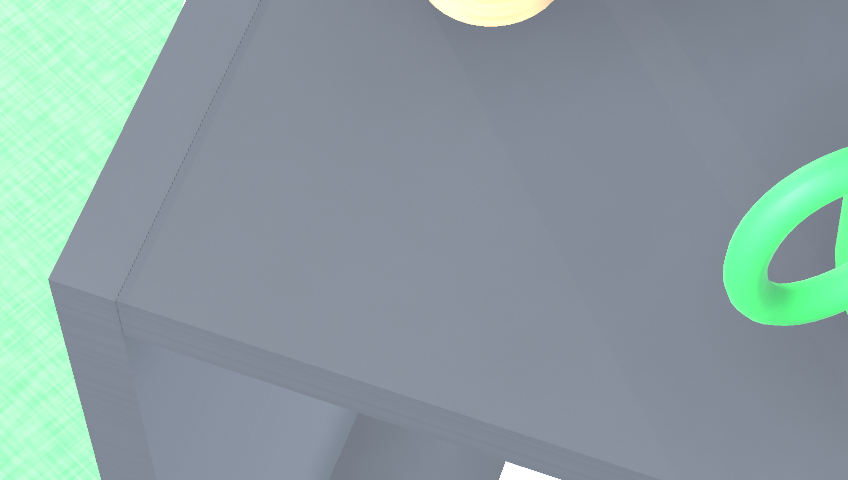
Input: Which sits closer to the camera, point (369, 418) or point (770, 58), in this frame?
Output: Point (770, 58)
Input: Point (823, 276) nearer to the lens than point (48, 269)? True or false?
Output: True
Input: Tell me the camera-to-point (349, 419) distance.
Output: 43.7 inches
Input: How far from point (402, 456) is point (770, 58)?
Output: 12.2 inches
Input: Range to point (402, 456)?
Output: 43.7 inches
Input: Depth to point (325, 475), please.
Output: 43.3 inches
